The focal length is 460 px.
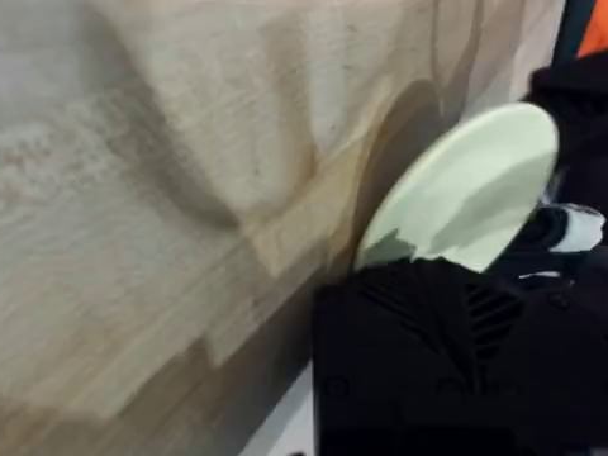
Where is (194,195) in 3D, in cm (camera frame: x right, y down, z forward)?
(-2.3, -0.7, 9.6)

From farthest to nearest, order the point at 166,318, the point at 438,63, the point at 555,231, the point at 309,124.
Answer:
1. the point at 555,231
2. the point at 438,63
3. the point at 309,124
4. the point at 166,318

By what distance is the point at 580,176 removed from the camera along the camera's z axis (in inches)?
79.44

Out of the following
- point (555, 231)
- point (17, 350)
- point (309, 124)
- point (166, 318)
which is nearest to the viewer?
point (17, 350)

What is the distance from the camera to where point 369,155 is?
16.9cm

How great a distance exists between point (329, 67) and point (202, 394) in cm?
9.4

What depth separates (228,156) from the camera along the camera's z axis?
10.2cm

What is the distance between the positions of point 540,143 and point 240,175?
14.1 cm

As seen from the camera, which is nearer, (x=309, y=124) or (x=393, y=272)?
(x=309, y=124)

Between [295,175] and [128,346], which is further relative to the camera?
[295,175]

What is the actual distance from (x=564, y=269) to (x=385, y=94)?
1.599 metres

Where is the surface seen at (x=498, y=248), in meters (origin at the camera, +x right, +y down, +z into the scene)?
(0.091, 0.010, 0.216)

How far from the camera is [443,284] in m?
0.168

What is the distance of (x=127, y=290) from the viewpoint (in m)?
0.086

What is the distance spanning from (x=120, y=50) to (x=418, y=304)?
122 mm

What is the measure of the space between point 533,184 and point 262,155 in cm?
14.4

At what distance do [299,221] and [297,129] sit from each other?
0.028 metres

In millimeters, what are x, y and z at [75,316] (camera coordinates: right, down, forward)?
(-39, 15, 78)

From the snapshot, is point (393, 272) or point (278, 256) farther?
point (393, 272)

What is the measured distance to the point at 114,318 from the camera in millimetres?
86

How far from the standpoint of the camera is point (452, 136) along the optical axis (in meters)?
0.168

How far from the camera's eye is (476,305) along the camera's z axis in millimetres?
159

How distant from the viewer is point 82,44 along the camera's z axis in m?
0.067
